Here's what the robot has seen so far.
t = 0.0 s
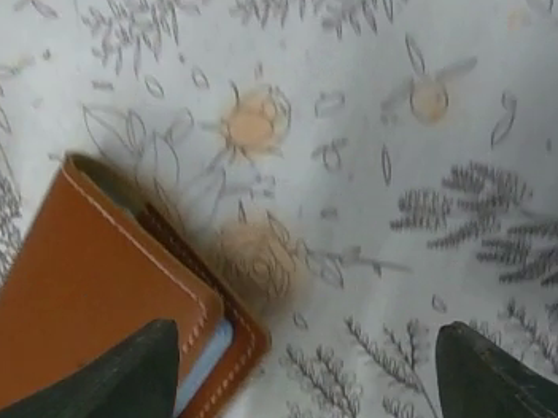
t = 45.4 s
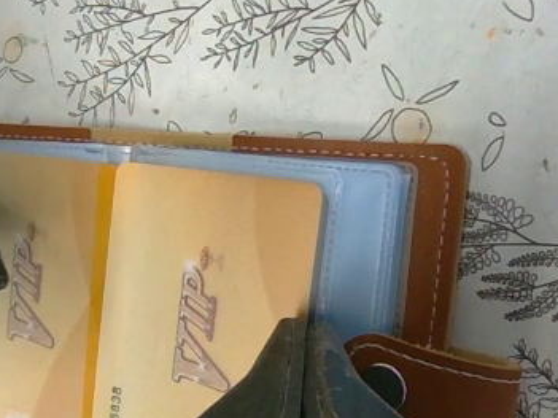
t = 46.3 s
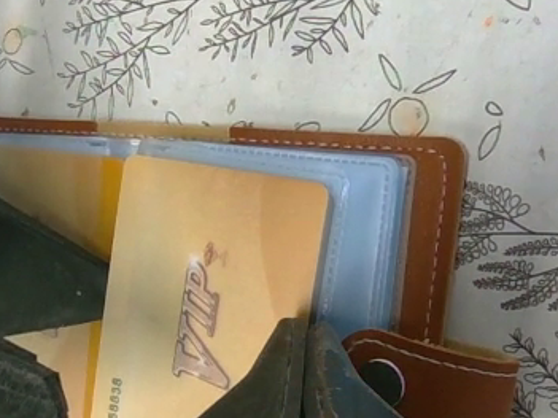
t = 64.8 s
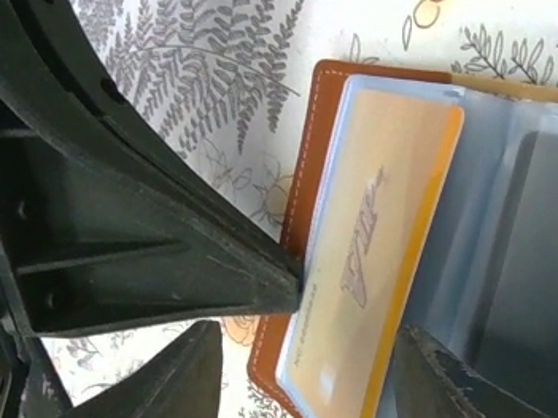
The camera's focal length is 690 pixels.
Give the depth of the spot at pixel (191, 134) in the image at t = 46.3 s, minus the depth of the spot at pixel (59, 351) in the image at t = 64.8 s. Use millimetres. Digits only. -174
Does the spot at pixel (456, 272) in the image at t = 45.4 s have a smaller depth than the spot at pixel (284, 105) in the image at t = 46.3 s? Yes.
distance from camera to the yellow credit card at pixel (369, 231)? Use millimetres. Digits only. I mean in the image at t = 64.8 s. 167
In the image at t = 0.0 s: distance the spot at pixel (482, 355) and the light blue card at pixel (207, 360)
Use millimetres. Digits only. 82
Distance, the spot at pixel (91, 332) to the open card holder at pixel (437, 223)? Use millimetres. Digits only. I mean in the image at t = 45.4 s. 93
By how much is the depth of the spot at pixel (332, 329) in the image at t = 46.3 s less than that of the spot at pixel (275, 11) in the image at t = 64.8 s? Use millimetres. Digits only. 95
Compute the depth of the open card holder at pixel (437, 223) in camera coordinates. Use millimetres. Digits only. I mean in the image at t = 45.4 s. 142
